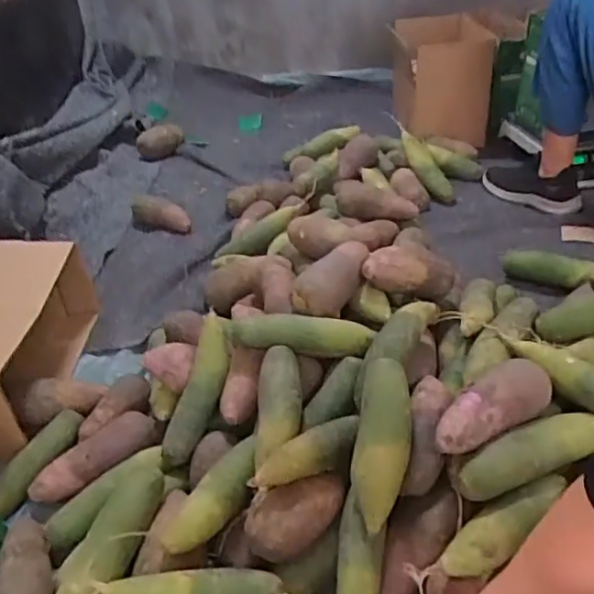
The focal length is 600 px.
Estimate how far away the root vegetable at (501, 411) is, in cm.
70.8
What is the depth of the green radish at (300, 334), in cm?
84.8
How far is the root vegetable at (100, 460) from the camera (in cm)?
81.7
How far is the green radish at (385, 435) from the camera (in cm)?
66.9
